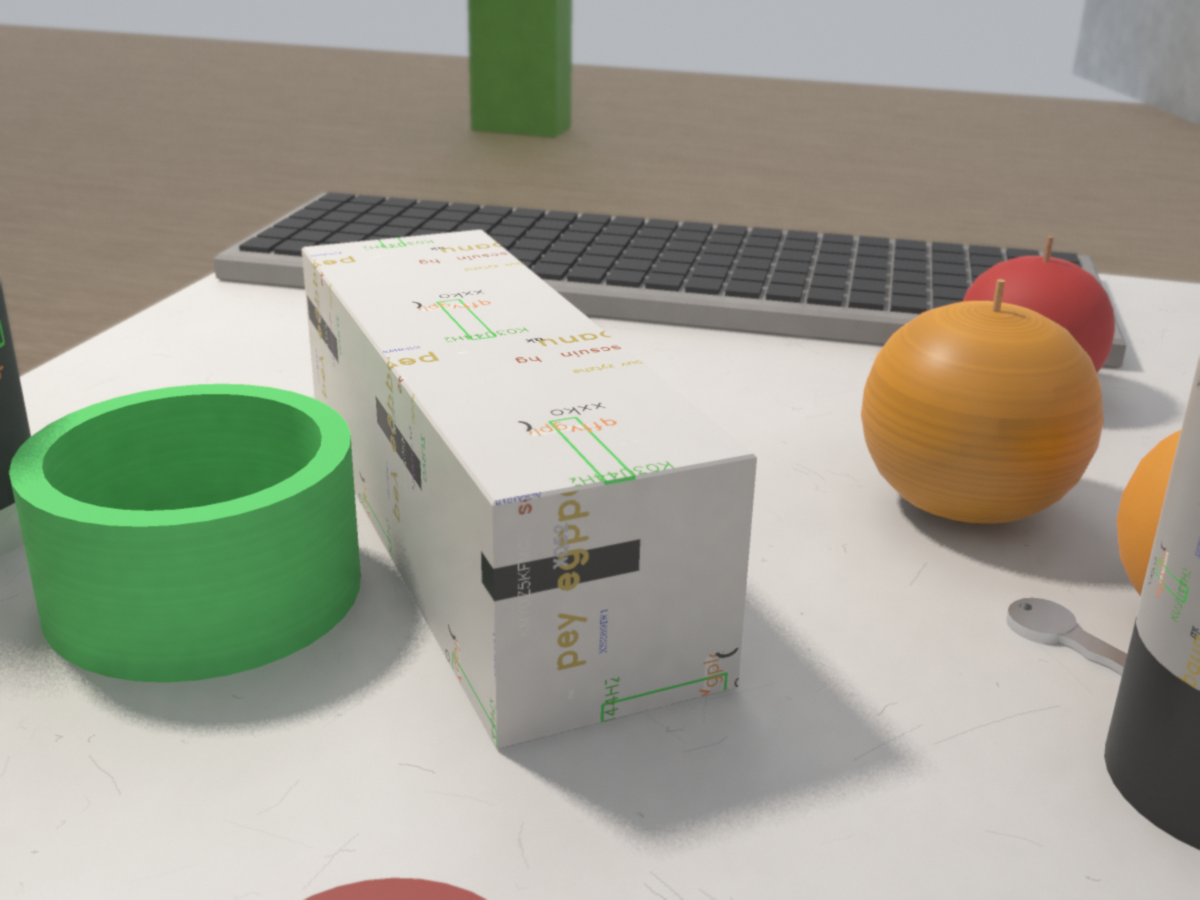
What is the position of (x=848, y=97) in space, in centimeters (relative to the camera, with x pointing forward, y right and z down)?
(453.3, 88.9, -126.1)

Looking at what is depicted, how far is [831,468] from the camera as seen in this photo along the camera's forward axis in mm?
464

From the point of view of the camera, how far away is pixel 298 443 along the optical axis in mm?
392

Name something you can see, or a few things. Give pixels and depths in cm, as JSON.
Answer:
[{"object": "keyboard", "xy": [664, 265], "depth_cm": 62.4}, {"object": "key", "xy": [1060, 629], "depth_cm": 36.6}]

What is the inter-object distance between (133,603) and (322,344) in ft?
0.478

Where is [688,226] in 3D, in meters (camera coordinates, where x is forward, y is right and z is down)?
(0.687, 0.048, -0.121)

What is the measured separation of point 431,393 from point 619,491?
0.229 feet

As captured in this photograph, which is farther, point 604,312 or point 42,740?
point 604,312

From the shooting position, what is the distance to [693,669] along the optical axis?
1.093 ft

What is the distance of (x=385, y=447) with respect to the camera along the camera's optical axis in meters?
0.382

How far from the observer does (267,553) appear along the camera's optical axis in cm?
33.6

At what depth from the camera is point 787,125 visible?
13.351ft

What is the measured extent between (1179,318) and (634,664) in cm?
42.1

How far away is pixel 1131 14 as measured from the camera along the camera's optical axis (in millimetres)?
4631

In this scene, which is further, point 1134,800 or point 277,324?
point 277,324

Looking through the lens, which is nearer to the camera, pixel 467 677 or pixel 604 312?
pixel 467 677

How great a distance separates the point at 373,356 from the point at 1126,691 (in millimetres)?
224

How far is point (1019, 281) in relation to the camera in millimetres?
499
